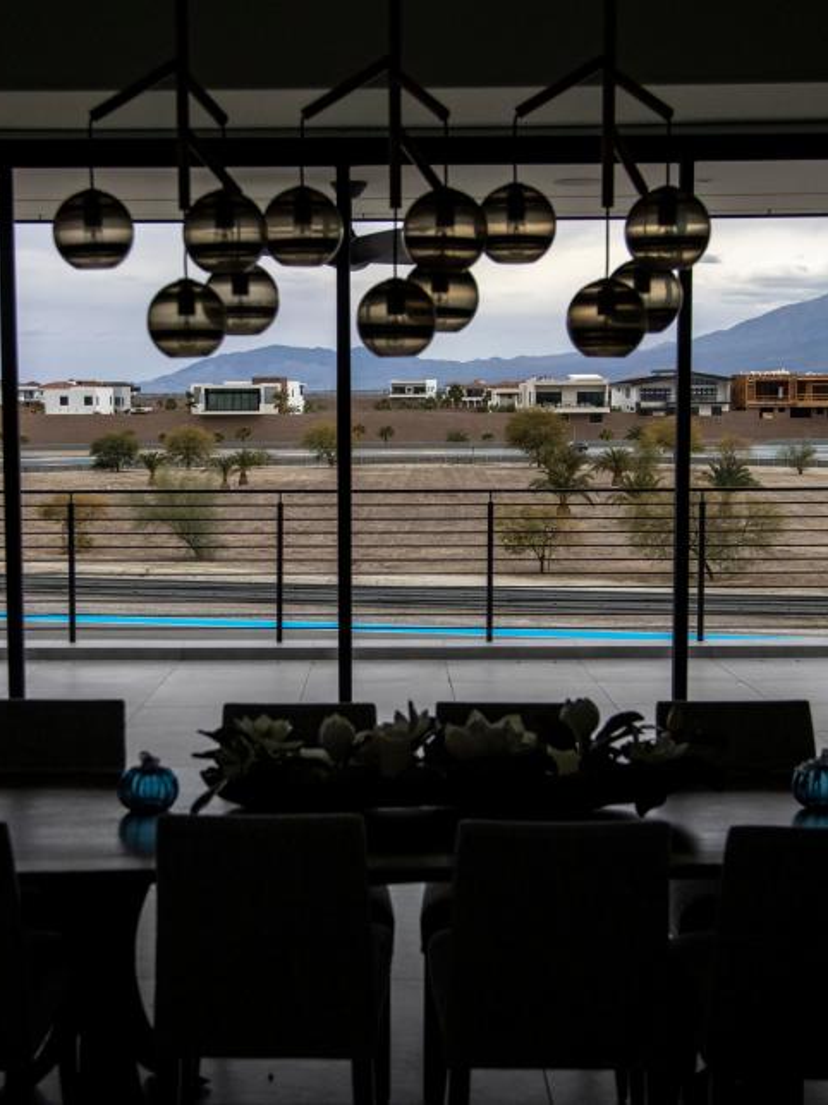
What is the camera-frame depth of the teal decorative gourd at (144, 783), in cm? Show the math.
Edges: (169, 767), (129, 812)
Physical span across the view ≈ 12.5 cm
Span in pixels = √((169 − 129)² + (812 − 767)²) = 60 px
Focal length ≈ 1440 px
Depth = focal length × physical span ÷ span in pixels = 1440 × 12.5 ÷ 60 = 300.0 cm
